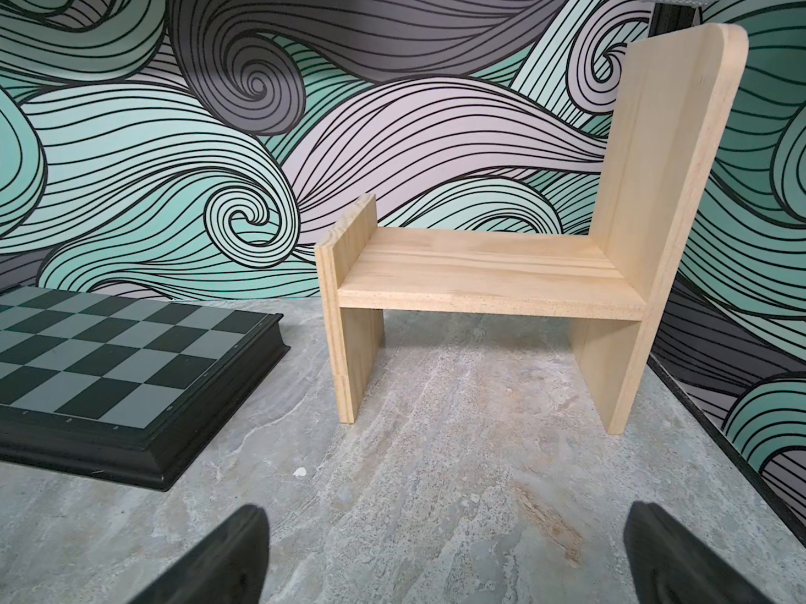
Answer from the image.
<question>How far forward until the jaws are level with the wooden chair-shaped stand located at <487, 272>?</question>
<answer>20.3 cm.</answer>
<question>Advance the TCP 22 cm along its approach direction: would it remain short of the black chessboard located at <94, 374>? Reply YES or NO.</question>
<answer>NO.</answer>
<question>The black chessboard located at <94, 374> on the left side of the tool? Reply YES or NO.</question>
<answer>YES.</answer>
<question>In image terms, is the wooden chair-shaped stand located at <487, 272> left of the end effector? Reply YES or NO.</question>
<answer>NO.</answer>
